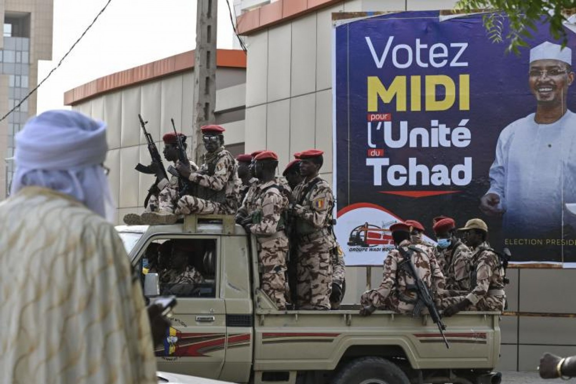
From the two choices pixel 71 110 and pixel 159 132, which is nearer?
pixel 71 110

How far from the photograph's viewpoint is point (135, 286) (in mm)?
2785

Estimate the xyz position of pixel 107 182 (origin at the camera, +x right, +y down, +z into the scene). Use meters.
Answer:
(-0.49, -0.02, 2.95)

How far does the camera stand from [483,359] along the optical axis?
898 centimetres

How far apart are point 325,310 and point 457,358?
1158 millimetres

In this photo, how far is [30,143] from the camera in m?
2.79

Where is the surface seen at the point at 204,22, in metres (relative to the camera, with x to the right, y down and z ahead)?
(-1.13, -2.29, 14.65)

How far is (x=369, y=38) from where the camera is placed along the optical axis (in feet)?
47.6

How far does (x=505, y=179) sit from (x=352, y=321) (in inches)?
234

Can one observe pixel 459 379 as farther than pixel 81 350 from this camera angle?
Yes

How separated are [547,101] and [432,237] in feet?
7.67

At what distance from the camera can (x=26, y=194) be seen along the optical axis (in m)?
2.79

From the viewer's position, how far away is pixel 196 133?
46.7 ft

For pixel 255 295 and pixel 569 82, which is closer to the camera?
pixel 255 295

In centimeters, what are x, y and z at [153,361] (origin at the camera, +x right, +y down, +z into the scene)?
(-35, 44, 280)

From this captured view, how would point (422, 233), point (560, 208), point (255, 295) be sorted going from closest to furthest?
point (255, 295) < point (422, 233) < point (560, 208)

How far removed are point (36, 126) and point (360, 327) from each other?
627 cm

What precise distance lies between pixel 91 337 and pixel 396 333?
254 inches

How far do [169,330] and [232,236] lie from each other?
2.91 feet

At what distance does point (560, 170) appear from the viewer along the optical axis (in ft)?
45.8

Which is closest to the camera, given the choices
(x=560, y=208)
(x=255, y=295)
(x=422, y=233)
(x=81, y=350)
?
(x=81, y=350)

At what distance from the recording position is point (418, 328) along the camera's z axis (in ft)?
29.3

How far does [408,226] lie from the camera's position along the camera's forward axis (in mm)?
9812
